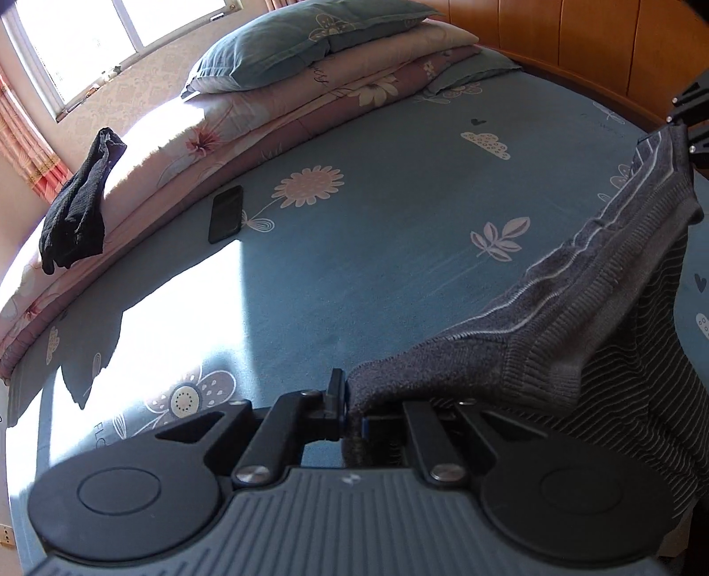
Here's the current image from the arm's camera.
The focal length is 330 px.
Between the point at (273,545) and the point at (442,459), the one that lies farther from the camera is the point at (442,459).
Compared with the point at (231,443), the point at (419,396) is farther from the lens by 2.5cm.
Straight-line distance, the point at (296,474) to the point at (419,396): 5.2cm.
The distance between the lens and the point at (274,469) is 6.1cm.
The camera sees the point at (296,474) at a depth of 6.0cm.
The depth of the point at (469,540) is 4.2cm.
